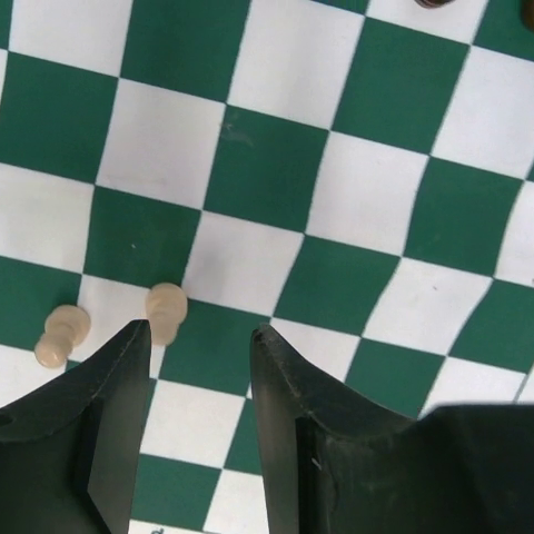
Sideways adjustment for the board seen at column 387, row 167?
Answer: right 6.7cm
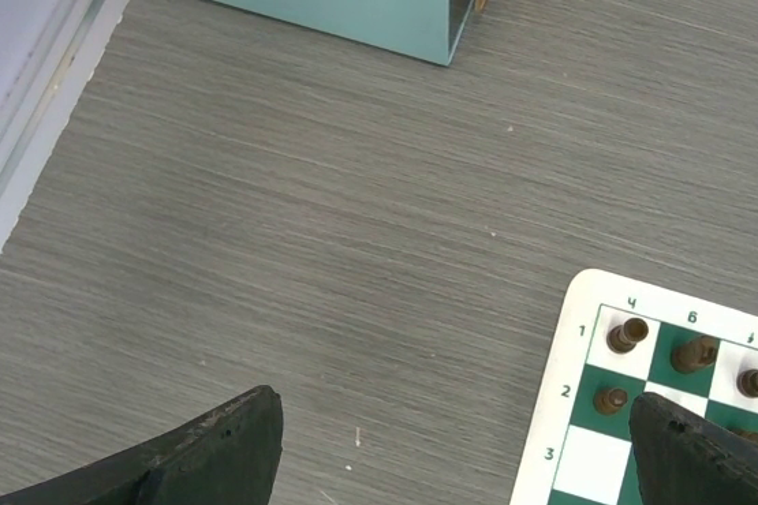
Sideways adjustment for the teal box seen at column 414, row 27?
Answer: left 2.6cm
